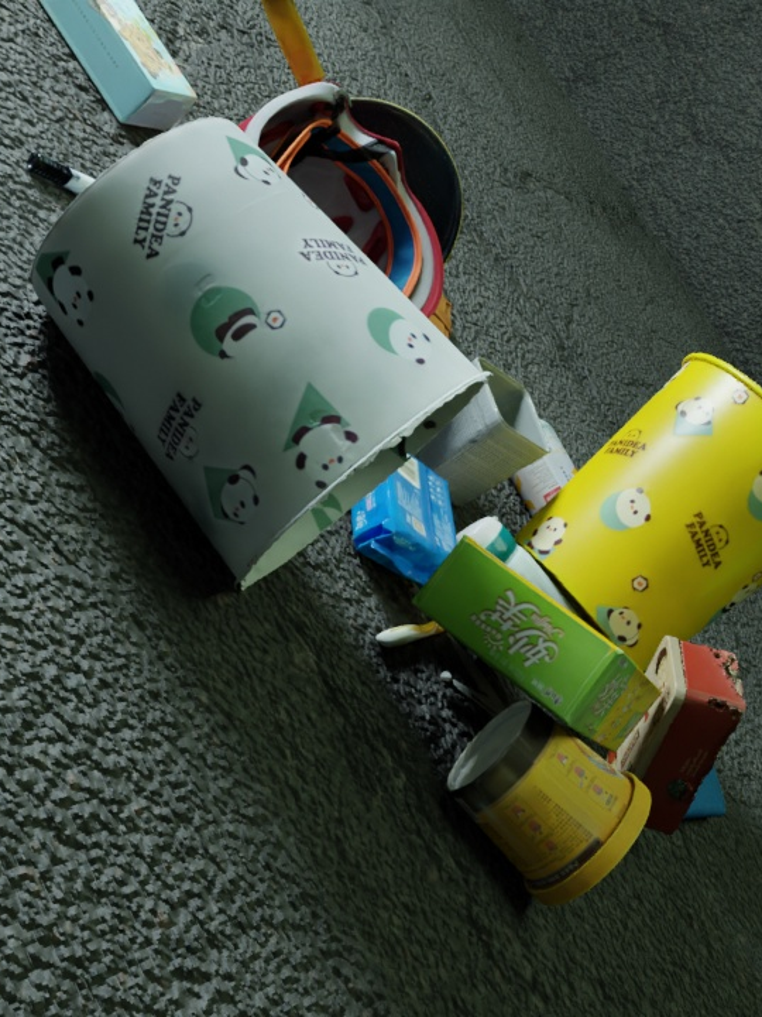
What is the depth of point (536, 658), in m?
1.00
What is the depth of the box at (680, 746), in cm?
115.1
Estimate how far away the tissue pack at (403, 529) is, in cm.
111.6
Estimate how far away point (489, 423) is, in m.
1.21
